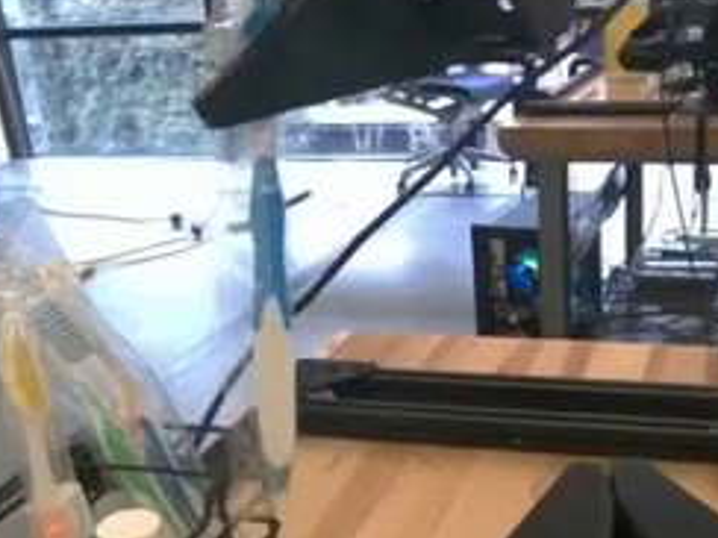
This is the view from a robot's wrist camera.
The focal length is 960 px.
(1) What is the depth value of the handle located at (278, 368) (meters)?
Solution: 0.344 meters.
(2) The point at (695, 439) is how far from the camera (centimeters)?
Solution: 54.2 centimeters.
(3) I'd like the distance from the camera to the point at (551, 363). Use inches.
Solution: 27.5 inches.
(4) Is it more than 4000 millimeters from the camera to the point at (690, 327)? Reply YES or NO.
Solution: NO.
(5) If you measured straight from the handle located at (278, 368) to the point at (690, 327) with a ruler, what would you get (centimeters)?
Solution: 234.5 centimeters.
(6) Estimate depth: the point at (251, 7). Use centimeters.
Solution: 33.3 centimeters.
